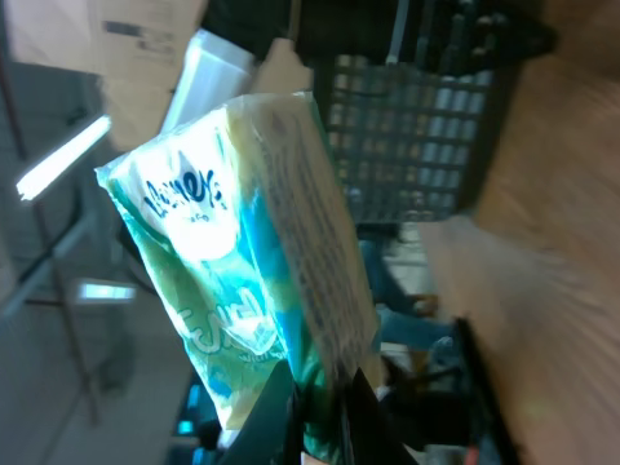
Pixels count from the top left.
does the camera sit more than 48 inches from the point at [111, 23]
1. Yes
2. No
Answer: 2. No
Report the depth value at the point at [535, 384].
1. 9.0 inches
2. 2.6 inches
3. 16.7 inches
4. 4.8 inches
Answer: 3. 16.7 inches
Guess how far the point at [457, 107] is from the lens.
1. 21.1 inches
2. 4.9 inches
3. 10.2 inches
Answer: 1. 21.1 inches
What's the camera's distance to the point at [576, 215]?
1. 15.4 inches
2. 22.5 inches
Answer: 1. 15.4 inches
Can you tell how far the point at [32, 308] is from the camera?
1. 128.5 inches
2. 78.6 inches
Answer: 1. 128.5 inches
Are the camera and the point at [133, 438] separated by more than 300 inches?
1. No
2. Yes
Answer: 1. No
